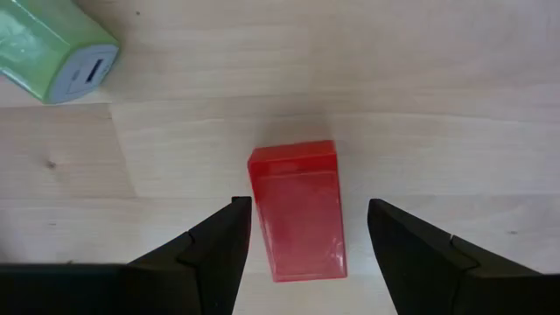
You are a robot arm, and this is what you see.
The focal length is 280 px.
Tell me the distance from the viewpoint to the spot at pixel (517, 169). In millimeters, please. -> 125 mm.
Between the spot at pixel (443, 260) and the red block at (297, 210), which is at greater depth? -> The red block at (297, 210).
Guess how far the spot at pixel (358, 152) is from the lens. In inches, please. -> 5.0 in.
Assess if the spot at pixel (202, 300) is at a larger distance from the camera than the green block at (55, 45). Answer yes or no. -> No.
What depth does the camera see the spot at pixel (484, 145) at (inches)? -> 4.8 in.
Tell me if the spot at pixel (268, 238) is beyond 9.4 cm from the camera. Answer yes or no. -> Yes.
